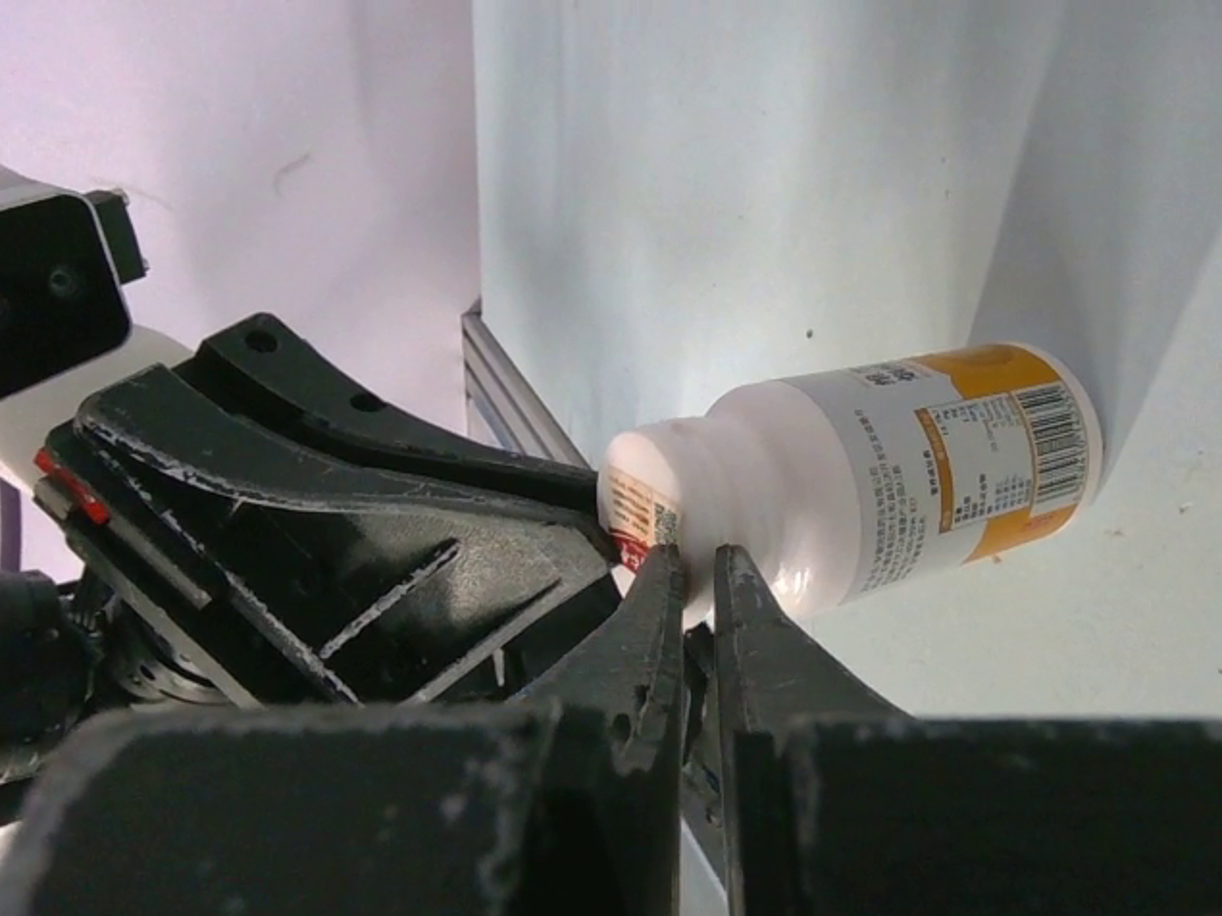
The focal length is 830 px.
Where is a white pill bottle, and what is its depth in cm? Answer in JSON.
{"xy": [878, 472], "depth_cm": 15.7}
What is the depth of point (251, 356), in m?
0.201
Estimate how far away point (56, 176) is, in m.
0.501
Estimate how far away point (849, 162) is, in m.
0.243
